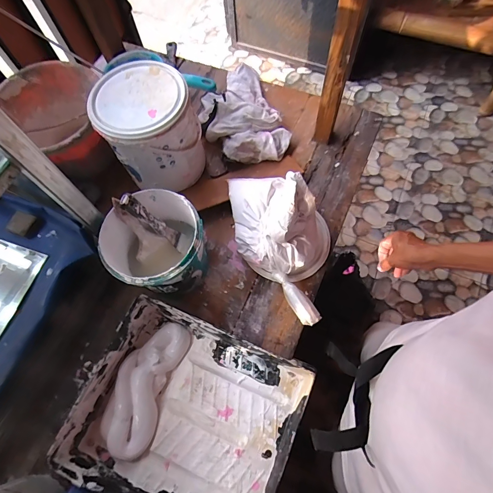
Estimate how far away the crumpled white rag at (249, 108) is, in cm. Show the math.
Opposite edges: (228, 71), (279, 161)
True size ≈ 24.9 cm
Apparent size = sqrt((279 - 228)^2 + (161 - 71)^2) = 103 px
Focal length ≈ 320 px
Depth = focal length * true size / apparent size = 320 * 24.9 / 103 = 77.4 cm
